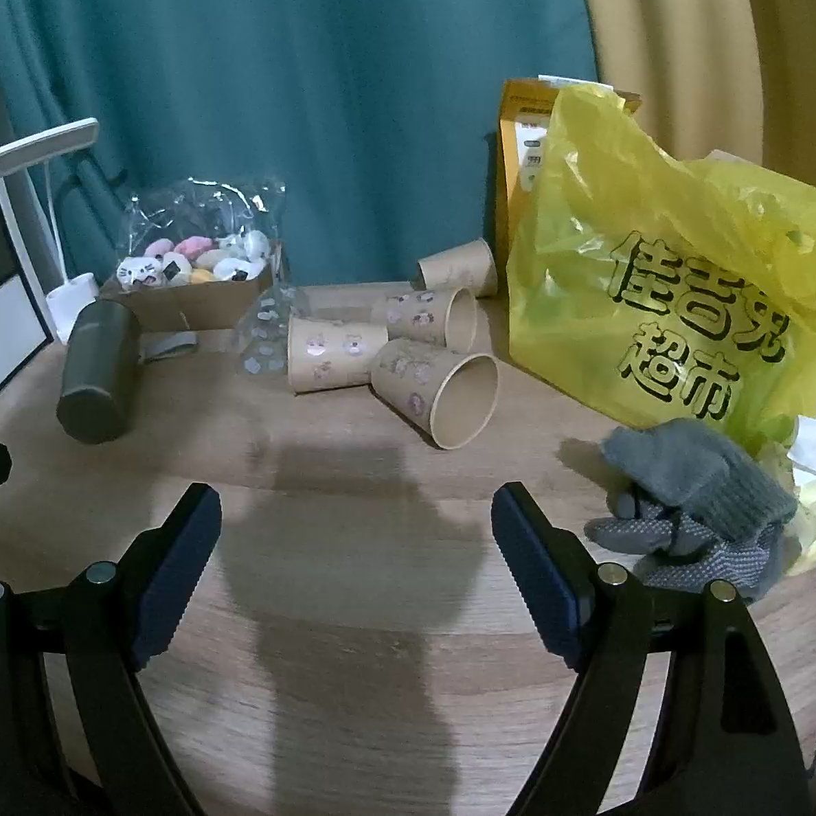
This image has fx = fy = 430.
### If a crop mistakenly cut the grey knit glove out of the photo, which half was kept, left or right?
Left

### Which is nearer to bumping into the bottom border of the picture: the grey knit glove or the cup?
The grey knit glove

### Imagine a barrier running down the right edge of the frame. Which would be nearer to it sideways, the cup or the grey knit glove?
The grey knit glove

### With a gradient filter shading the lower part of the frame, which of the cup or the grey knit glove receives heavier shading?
The grey knit glove

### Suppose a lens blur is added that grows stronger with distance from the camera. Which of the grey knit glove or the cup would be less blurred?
The grey knit glove

